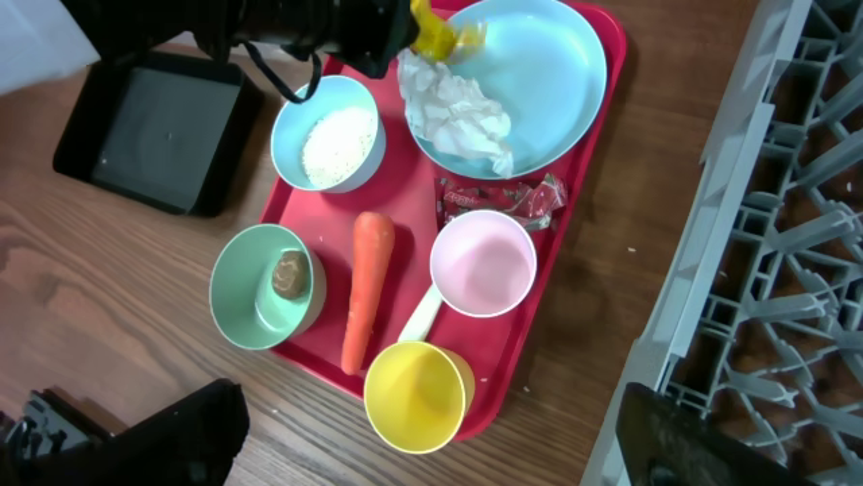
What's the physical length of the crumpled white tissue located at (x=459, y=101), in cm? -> 11.0
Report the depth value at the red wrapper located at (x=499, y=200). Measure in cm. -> 38.0
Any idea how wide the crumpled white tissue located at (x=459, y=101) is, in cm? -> 6.9
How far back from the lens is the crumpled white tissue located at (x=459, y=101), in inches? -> 15.5
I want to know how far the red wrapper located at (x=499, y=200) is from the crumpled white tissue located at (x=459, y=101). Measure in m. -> 0.098
